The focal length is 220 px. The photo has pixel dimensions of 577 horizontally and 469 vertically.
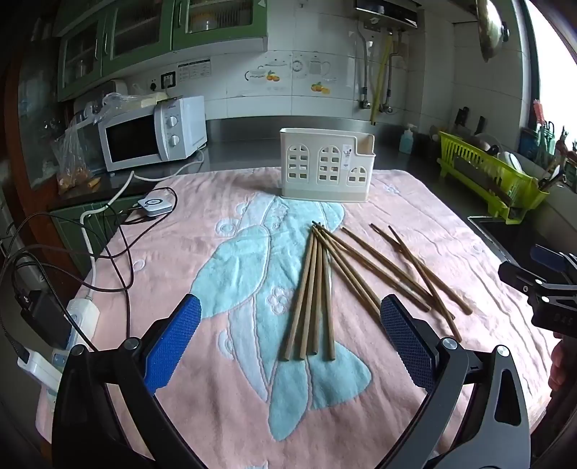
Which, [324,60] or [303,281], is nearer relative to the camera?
[303,281]

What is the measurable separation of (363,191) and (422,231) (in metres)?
0.153

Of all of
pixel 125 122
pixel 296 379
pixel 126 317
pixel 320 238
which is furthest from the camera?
pixel 125 122

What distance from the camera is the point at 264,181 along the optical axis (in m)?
0.553

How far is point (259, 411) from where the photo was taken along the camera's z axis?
0.152 metres

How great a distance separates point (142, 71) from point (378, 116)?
1.310m

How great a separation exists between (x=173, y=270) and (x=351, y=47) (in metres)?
1.246

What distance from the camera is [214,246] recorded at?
0.335 meters

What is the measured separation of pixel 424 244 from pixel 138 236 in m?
0.529

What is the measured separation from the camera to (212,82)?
87.8 centimetres

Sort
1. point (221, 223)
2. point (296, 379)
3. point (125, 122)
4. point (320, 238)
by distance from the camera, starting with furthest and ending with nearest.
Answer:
point (125, 122), point (221, 223), point (320, 238), point (296, 379)

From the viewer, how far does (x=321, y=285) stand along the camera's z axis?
27.6 cm

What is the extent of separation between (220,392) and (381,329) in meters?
0.186

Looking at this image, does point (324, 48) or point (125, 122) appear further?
point (324, 48)

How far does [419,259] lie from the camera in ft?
1.046

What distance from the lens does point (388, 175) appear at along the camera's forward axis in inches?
24.35

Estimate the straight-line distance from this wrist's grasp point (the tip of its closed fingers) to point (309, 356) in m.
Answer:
0.118

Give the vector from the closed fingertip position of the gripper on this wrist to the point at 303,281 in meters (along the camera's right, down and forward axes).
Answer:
(0.016, 0.027, 0.149)

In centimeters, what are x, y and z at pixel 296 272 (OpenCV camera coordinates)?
(0.8, 5.3, 29.7)

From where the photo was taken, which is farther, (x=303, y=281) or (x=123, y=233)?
(x=123, y=233)

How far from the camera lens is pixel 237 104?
3.187ft

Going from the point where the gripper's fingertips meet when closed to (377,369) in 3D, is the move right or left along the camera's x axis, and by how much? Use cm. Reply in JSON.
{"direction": "right", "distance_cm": 9.0}

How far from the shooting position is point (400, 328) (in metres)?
0.084

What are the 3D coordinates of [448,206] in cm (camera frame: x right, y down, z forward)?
(45.5, -7.6, 52.1)

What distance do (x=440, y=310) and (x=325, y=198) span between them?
0.319m

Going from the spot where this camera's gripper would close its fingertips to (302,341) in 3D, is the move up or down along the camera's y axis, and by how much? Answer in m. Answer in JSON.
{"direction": "down", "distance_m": 0.079}

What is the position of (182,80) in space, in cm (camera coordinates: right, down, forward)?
(-55.5, -78.5, 83.9)
